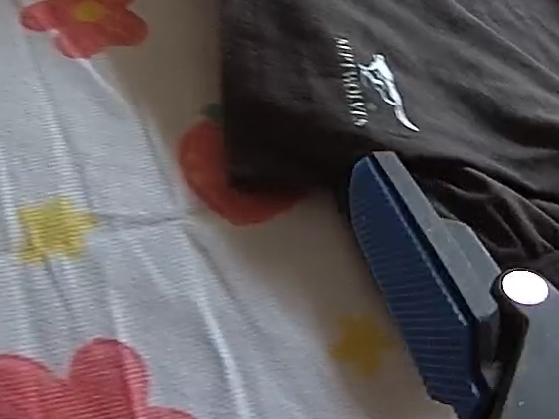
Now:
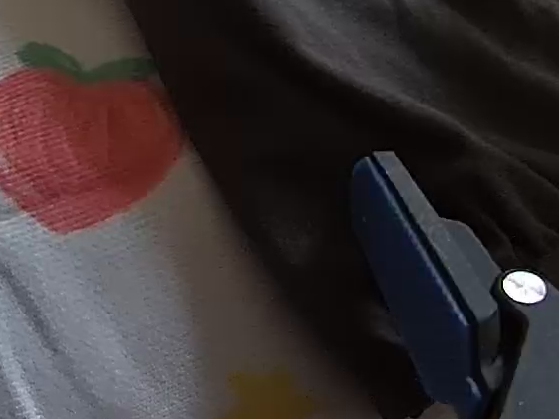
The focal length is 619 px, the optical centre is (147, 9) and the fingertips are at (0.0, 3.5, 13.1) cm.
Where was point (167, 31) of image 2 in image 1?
[299, 100]
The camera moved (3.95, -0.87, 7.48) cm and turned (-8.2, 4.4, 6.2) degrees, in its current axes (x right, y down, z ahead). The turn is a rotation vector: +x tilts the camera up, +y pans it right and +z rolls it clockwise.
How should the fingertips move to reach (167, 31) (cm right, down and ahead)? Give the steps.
Same point in image 1: (299, 100)
Lens distortion: too large to triangulate
Depth by eye ≈ 15.9 cm
Right of the camera = (x − centre x) × depth / focal length = (167 − 147) × 15.9 / 619 = 0.5 cm
Down from the camera = (y − centre y) × depth / focal length = (31 − 9) × 15.9 / 619 = 0.6 cm
From the fingertips = (right, down, depth) − fingertips = (0.5, 0.6, 15.9) − (0.0, 3.5, 13.1) = (0.5, -2.9, 2.8) cm
Between the fingers? no
